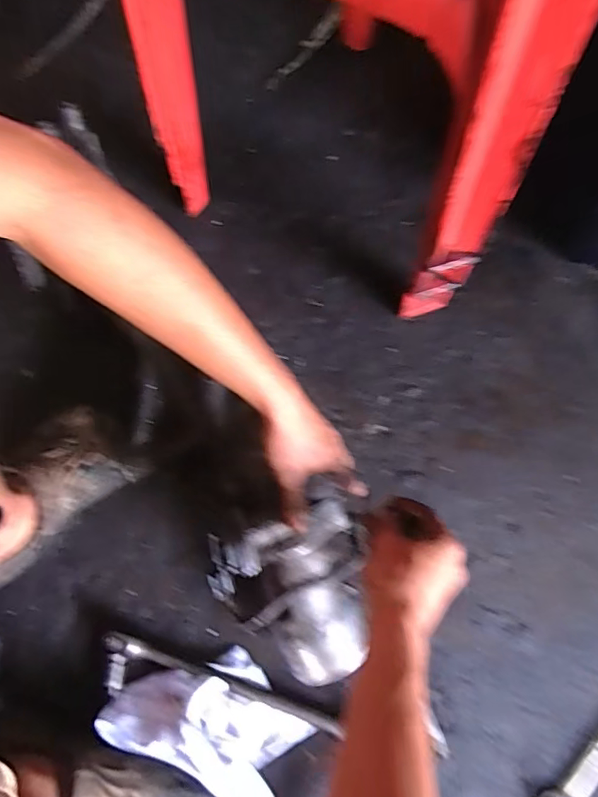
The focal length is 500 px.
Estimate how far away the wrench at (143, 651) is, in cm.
53.9
